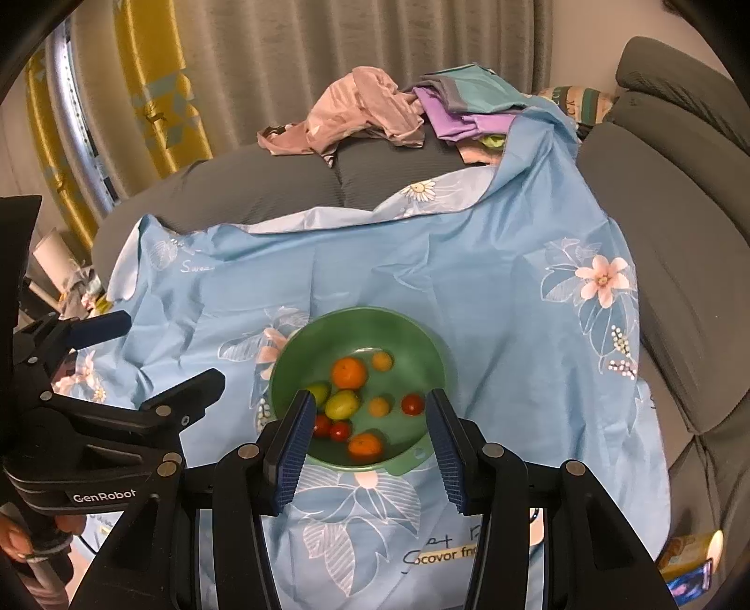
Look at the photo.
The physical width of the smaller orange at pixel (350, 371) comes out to 1.9 in.
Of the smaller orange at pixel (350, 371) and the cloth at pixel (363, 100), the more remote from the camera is the cloth.
